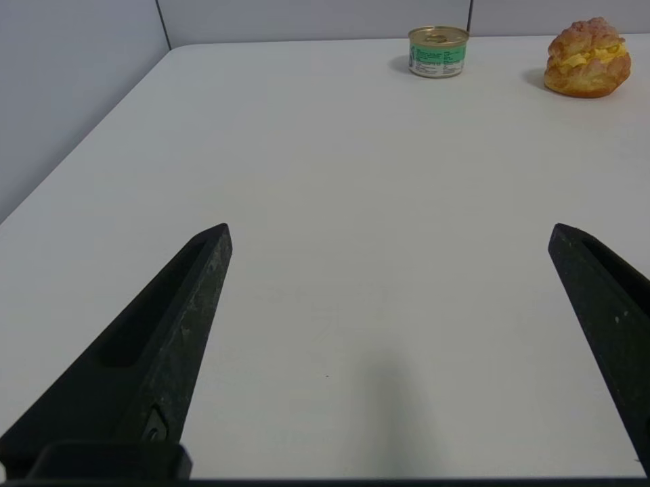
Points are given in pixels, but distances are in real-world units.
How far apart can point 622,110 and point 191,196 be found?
15.24 inches

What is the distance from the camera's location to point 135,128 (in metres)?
0.443

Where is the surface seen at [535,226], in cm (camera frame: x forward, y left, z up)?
(28.4, -14.1, 1.1)

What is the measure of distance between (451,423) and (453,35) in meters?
0.433

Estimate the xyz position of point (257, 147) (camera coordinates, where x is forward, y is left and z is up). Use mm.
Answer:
(394, 59, 86)

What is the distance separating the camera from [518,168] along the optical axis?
1.106 ft

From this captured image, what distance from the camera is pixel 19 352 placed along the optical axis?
24.3 cm

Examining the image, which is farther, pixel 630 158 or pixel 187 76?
pixel 187 76

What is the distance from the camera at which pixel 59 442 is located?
6.2cm

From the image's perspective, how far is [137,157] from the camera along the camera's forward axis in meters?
0.397

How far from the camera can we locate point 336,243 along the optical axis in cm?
28.6

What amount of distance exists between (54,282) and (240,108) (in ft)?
0.835

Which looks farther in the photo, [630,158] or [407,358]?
[630,158]

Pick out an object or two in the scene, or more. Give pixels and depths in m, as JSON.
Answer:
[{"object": "small green tin", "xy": [439, 52], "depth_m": 0.464}, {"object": "cream-puff toy", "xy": [588, 58], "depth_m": 0.390}]

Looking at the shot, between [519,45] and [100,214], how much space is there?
0.508 meters

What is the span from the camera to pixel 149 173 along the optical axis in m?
0.374

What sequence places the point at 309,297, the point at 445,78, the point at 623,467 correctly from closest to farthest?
1. the point at 623,467
2. the point at 309,297
3. the point at 445,78

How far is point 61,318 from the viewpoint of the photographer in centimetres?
25.9
